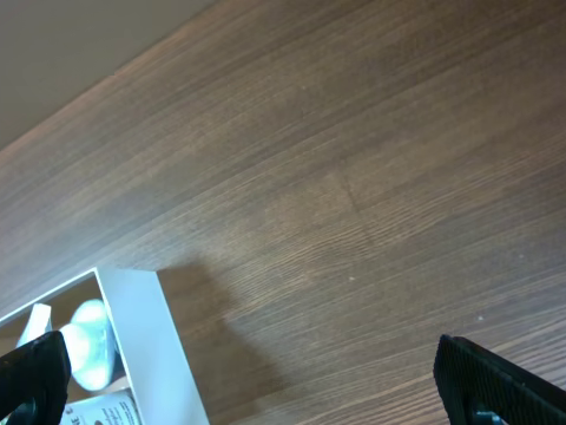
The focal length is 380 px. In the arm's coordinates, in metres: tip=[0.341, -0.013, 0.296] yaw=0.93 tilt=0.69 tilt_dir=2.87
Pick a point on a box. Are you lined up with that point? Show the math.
Box: at (153, 371)
Spot straight below the gripper: (350, 309)
Offset right in the image ≈ -0.179 m
Offset up in the image ≈ -0.059 m
Image right, in the arm's axes = (cos(yaw), sin(yaw)) = (cos(0.93), sin(0.93)) = (0.598, 0.802)
Image up, in the arm's axes = (-sin(yaw), cos(yaw)) = (-0.802, 0.598)
Move = offset right × image right + offset up × image up = -0.179 × (0.598, 0.802) + (-0.059) × (-0.802, 0.598) = (-0.060, -0.179) m
Target = tip + move = (0.341, -0.013) + (-0.060, -0.179) = (0.281, -0.192) m
Length of the move = √((-0.060)² + (-0.179)²) = 0.189 m
Lined up (within 0.02 m)? 0.189 ≥ 0.02, so no
